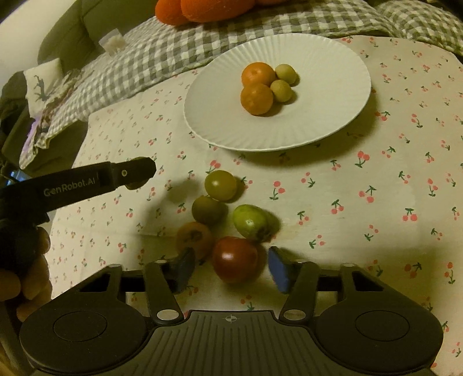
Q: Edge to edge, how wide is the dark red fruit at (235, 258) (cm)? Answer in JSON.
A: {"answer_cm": 3.7}
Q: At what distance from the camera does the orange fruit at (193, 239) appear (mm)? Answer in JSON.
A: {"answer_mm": 179}
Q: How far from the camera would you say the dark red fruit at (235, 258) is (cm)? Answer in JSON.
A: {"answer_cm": 15.6}
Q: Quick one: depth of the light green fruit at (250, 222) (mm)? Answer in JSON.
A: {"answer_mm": 170}
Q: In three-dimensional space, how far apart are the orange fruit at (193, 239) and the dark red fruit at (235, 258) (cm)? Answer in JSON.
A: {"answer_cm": 4.3}
